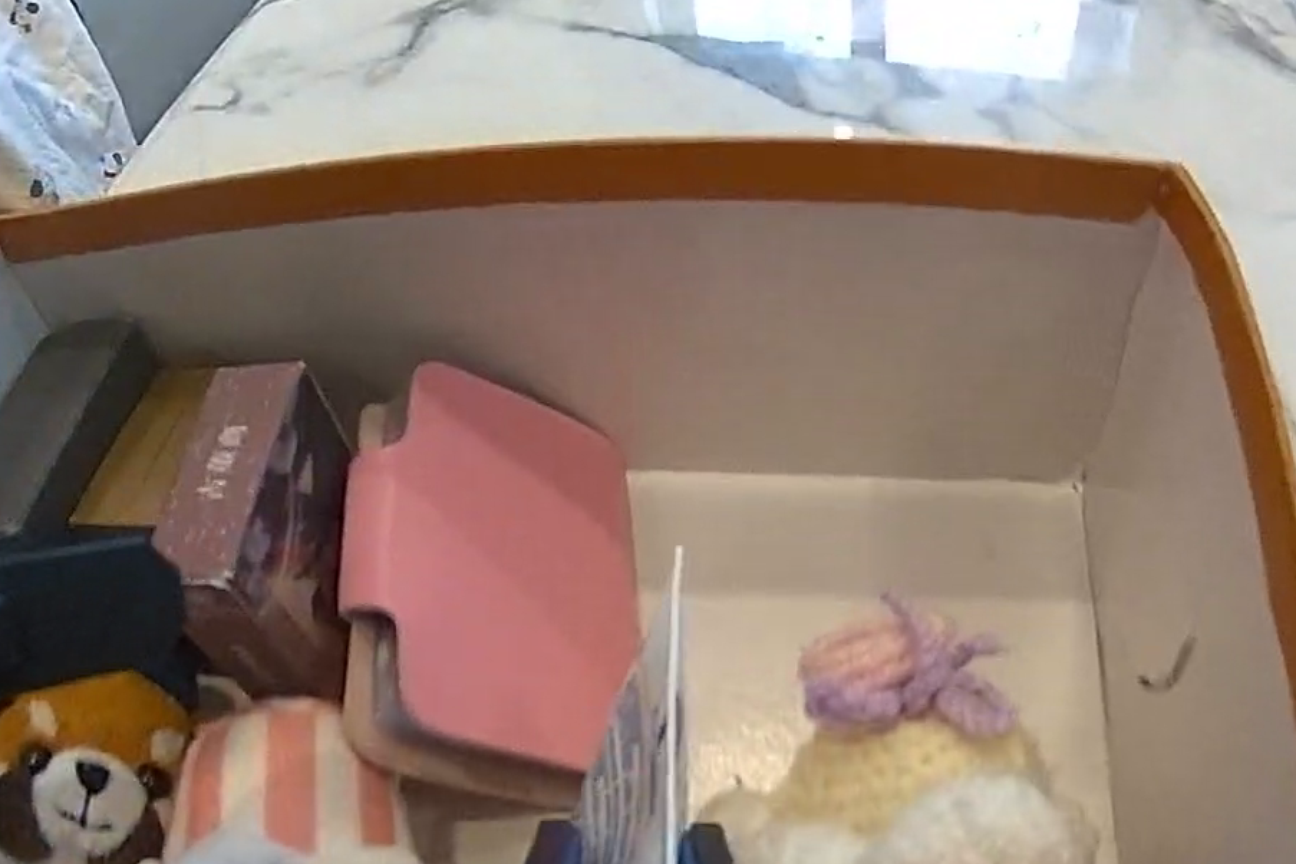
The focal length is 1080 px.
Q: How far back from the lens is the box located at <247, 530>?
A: About 20.3 centimetres
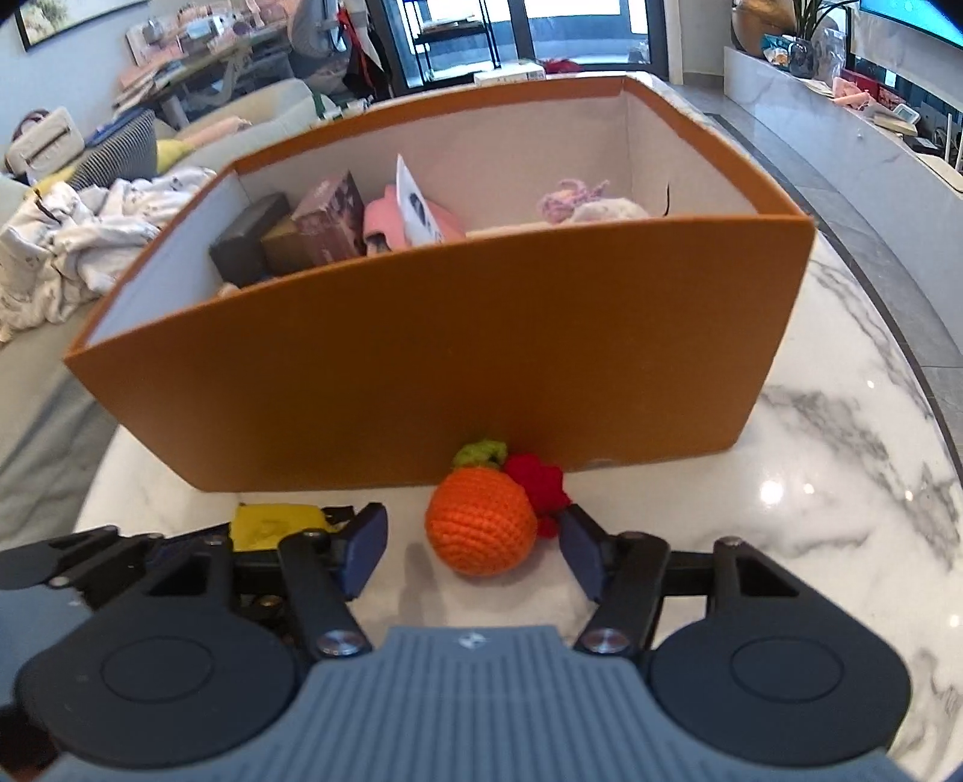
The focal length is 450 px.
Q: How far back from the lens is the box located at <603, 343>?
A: About 12.7 centimetres
